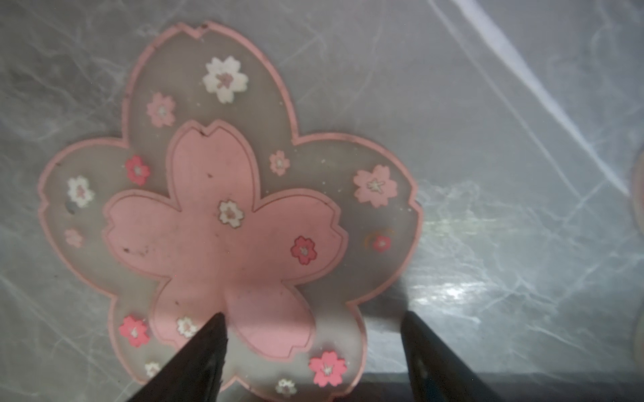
Prompt: Along the gripper's pointing direction, how far is the fingertip plane from the pink flower coaster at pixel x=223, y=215, in millimetres?
Response: around 18 millimetres

Prompt: Determine the vertical component, in the gripper camera image, of the pink flower coaster's offset from the gripper's pointing line. [millimetres]
Response: up 40 millimetres

Prompt: need to line the fingers up with the pink flower coaster, which way, left or right?
Response: left

